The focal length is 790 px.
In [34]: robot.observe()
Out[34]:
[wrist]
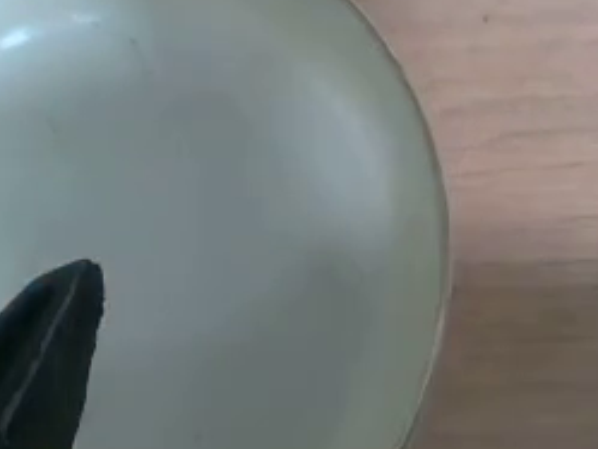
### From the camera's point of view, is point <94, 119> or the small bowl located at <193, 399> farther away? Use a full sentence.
Comparing point <94, 119> and the small bowl located at <193, 399>, the more distant object is point <94, 119>.

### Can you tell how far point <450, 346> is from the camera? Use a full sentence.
Seen from the camera, point <450, 346> lies at a depth of 5.9 inches.

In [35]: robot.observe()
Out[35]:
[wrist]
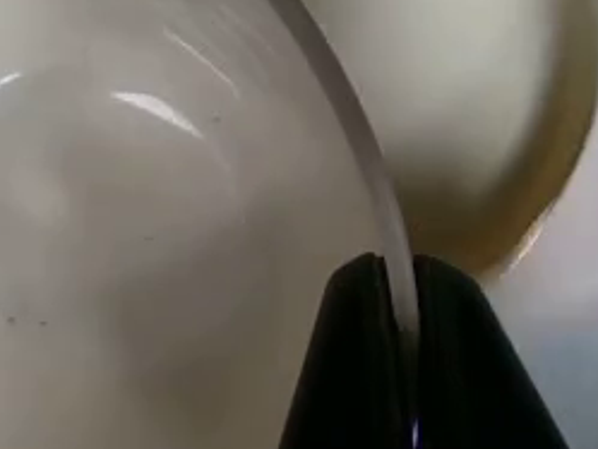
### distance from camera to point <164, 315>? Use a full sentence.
The estimated depth of point <164, 315> from the camera is 7.1 inches.

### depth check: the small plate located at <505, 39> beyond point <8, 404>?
Yes.

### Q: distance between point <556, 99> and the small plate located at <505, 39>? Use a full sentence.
In the real scene, point <556, 99> and the small plate located at <505, 39> are separated by 0.9 inches, point to point.

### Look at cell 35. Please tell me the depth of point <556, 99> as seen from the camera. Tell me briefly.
The distance from the camera to point <556, 99> is 8.8 inches.

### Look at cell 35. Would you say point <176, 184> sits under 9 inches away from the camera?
Yes.

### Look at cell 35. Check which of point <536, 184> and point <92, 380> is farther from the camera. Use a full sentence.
Of the two, point <536, 184> and point <92, 380>, the farther is point <536, 184>.

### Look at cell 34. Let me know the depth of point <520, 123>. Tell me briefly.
Point <520, 123> is at a depth of 6.4 inches.

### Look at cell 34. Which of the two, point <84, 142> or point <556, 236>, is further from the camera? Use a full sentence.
Of the two, point <84, 142> and point <556, 236>, the farther is point <84, 142>.

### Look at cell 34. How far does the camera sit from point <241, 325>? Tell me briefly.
The camera is separated from point <241, 325> by 6.3 inches.

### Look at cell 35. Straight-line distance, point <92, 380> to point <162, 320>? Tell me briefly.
Straight-line distance, point <92, 380> to point <162, 320>: 0.9 inches.

